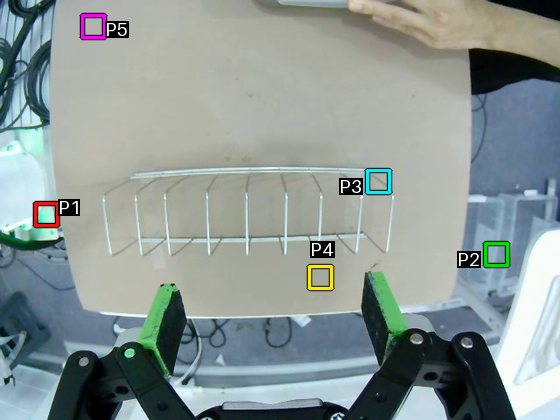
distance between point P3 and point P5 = 44 centimeters
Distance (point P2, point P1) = 167 centimeters
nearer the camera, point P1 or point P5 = point P5
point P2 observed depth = 126 centimeters
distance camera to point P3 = 40 centimeters
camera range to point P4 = 43 centimeters
